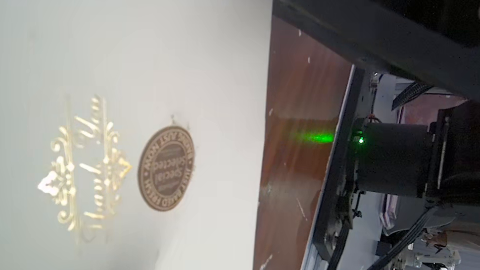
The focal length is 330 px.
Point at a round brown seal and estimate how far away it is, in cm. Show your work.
Pixel: (166, 168)
Endpoints: (150, 207), (181, 126)
Size in pixels = √((181 - 150)² + (207 - 126)²) = 87 px
Physical size ≈ 2.6 cm
Depth = focal length · physical size / size in pixels = 330 · 2.6 / 87 = 9.9 cm
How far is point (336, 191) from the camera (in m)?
0.29
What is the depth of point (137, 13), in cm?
8.5
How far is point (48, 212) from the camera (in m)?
0.07
